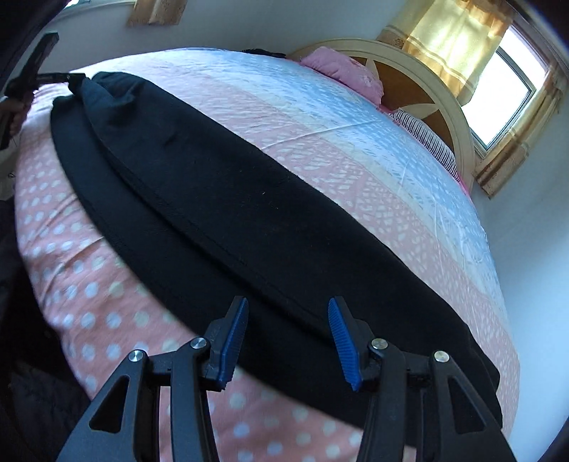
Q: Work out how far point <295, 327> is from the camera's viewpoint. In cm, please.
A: 13.5 cm from the camera.
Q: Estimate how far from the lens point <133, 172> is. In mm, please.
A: Close to 153 mm.
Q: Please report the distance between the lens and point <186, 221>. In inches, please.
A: Approximately 5.7 in.
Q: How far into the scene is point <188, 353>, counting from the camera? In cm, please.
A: Approximately 6.6 cm.
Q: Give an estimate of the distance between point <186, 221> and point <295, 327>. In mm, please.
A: Around 106 mm, point to point.
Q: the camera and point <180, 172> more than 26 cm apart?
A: No
